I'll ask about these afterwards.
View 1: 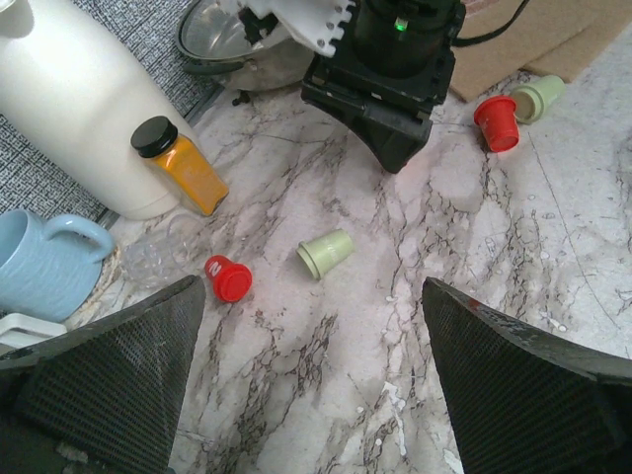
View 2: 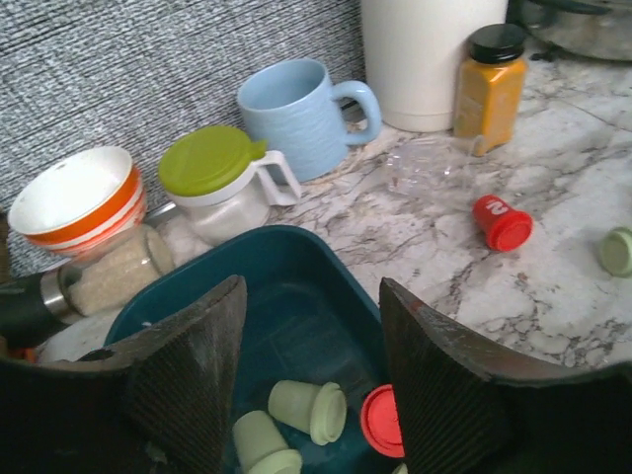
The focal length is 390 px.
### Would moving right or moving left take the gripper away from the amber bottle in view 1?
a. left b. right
b

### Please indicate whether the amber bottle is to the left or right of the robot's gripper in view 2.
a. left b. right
b

